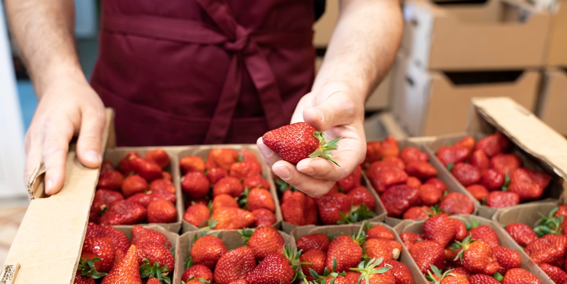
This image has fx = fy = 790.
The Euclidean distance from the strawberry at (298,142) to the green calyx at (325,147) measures 2.8 centimeters.
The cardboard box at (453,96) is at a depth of 150.8 centimeters.
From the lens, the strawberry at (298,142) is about 68.8 centimeters away.
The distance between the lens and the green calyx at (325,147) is 70.3 centimeters.
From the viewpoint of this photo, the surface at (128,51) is 96.6 centimeters away.
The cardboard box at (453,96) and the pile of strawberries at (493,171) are 63.1 centimeters apart.
